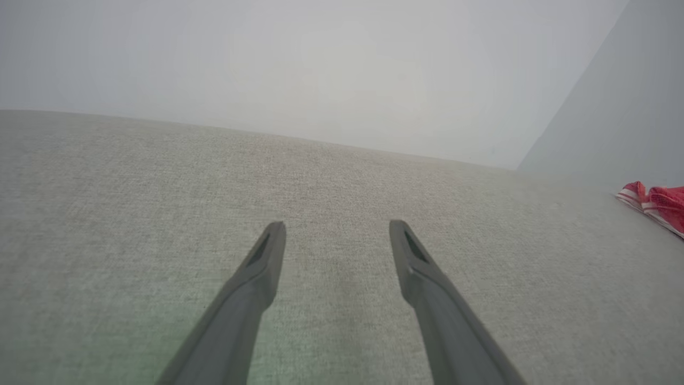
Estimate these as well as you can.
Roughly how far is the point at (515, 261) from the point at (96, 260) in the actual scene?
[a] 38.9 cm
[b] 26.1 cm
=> [b] 26.1 cm
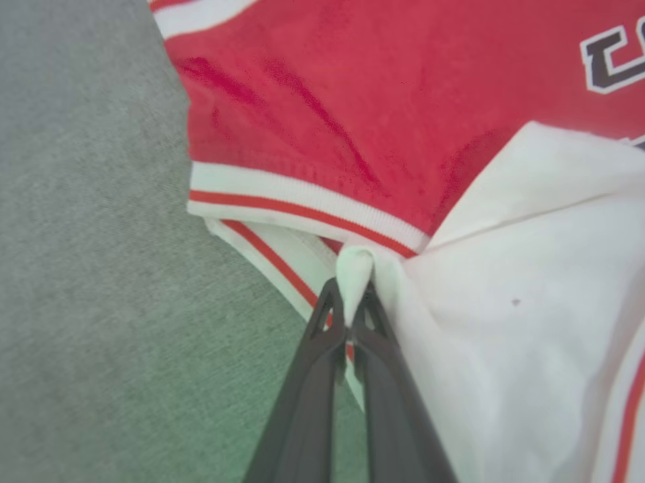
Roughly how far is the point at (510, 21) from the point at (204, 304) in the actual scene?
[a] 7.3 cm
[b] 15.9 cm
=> [b] 15.9 cm
